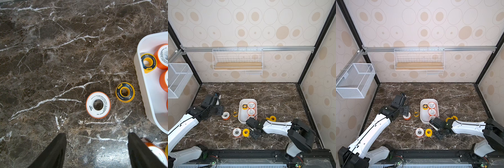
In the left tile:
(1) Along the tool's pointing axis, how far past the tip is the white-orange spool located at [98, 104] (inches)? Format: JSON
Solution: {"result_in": 6.8}
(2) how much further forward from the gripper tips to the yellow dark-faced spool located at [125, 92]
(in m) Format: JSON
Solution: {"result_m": 0.192}
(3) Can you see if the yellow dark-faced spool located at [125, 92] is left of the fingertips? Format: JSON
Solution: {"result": false}
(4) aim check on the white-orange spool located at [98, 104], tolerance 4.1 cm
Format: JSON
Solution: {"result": false}
